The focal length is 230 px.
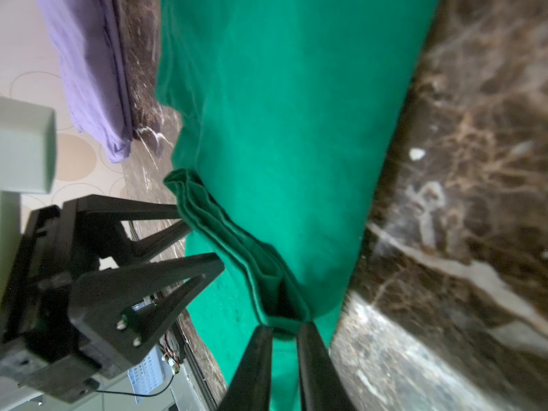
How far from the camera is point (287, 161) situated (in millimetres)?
97

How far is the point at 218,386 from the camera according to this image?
0.324 meters

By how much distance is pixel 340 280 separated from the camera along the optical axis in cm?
10.0

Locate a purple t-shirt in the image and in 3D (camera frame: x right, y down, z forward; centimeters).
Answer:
[92,71], at (-23.0, -15.9, 30.2)

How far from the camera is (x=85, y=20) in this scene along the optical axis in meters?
0.284

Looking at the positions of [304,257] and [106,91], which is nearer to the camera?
[304,257]

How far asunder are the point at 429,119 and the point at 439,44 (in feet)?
0.059

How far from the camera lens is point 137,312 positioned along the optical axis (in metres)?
0.150

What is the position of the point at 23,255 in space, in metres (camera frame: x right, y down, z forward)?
(-0.139, 0.026, 0.134)

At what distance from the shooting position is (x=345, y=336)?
11.2cm

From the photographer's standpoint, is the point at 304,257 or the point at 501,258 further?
the point at 304,257

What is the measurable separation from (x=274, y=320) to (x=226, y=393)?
47 mm

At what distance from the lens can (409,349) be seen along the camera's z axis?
0.285 ft

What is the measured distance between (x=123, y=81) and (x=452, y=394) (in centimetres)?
44.0

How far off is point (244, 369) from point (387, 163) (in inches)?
3.04

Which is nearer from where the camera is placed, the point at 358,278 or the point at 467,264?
the point at 467,264

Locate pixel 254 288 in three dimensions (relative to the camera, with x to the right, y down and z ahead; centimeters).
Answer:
(-0.9, 3.9, 11.6)

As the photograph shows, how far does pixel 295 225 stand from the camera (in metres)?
0.105
